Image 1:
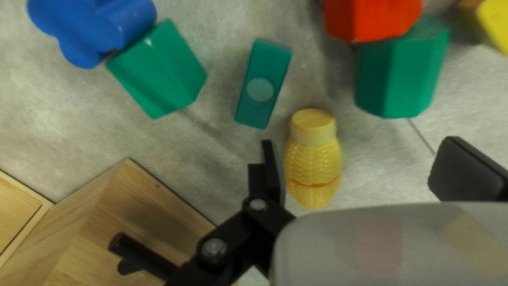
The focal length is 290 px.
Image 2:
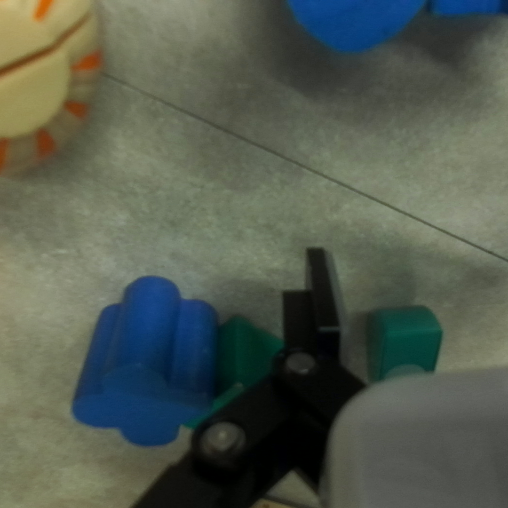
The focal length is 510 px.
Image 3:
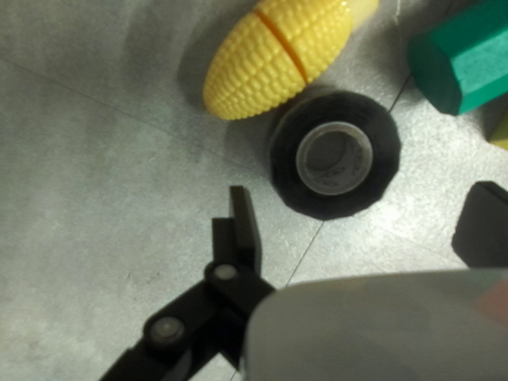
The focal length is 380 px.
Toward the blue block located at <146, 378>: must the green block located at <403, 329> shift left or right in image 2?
left
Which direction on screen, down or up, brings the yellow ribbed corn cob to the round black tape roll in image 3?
down
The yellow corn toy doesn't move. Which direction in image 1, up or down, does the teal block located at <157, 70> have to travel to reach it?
down
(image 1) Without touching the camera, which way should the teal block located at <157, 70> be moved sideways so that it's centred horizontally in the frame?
right
